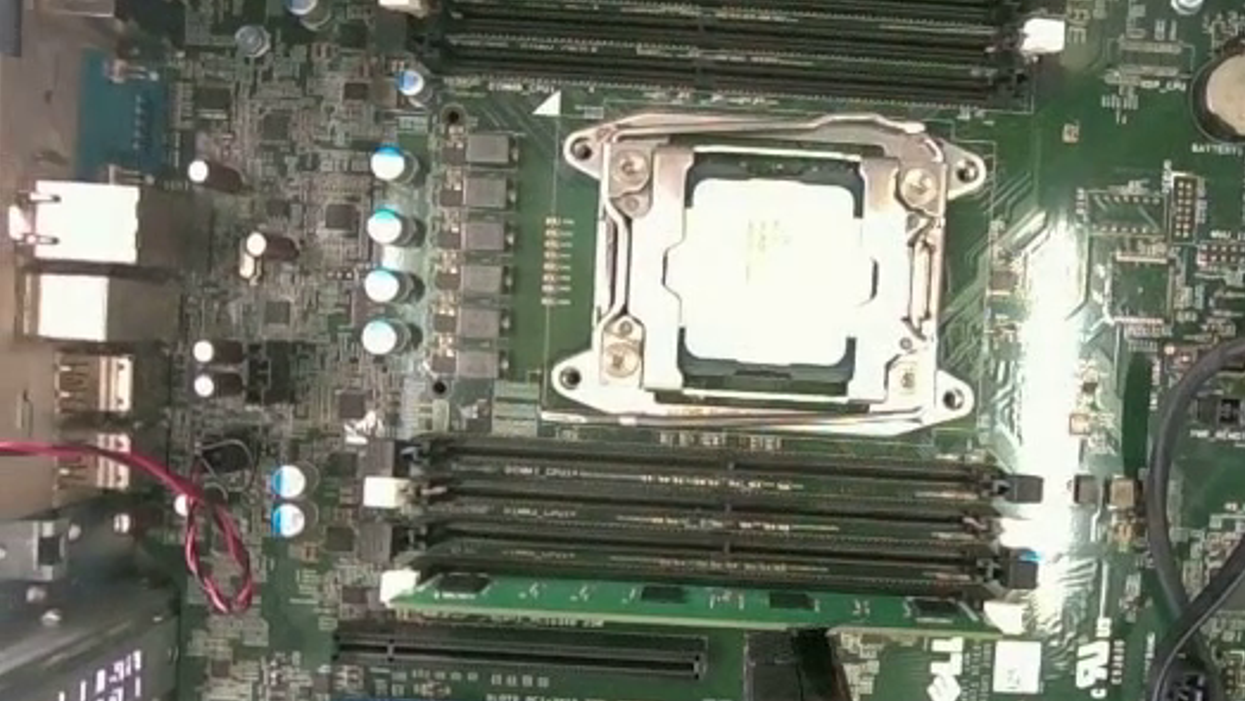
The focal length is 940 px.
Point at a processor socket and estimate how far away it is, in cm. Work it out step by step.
Pixel: (768, 248)
Edges: (598, 261), (940, 279)
Span in pixels = √((940 - 598)² + (279 - 261)²) = 342 px
Actual span ≈ 8.3 cm
Depth = focal length × actual span / span in pixels = 940 × 8.3 / 342 = 22.8 cm
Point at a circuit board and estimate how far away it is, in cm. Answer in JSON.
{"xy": [1127, 231], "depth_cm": 23.2}
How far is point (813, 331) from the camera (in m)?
0.225
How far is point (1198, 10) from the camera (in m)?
0.231
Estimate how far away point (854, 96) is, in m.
0.228
